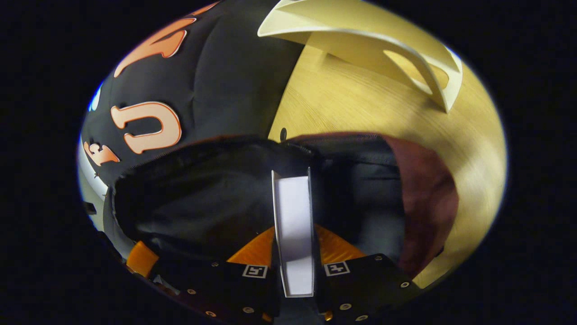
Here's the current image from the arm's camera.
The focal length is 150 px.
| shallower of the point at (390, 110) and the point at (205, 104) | the point at (390, 110) |
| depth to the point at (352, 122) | 0.226 m |
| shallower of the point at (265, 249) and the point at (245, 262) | the point at (245, 262) |
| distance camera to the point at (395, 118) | 0.150 m |
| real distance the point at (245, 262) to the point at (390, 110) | 0.249 m |
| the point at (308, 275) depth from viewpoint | 0.102 m |
